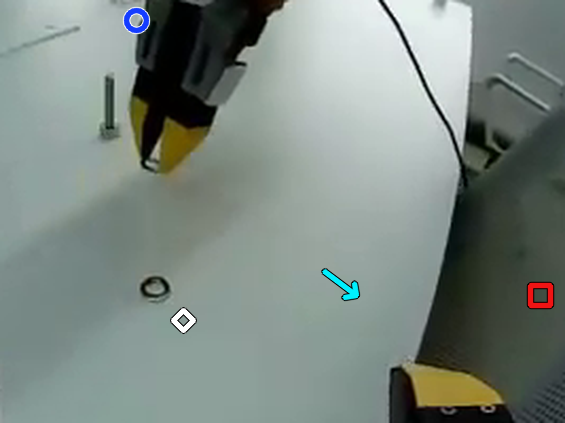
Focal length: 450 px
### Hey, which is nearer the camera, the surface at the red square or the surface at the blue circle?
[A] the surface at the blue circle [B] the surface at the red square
B

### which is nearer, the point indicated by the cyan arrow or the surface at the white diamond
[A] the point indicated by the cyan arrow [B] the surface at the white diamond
B

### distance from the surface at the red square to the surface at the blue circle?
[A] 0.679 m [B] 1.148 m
A

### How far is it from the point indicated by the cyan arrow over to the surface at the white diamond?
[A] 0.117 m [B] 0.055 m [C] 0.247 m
A

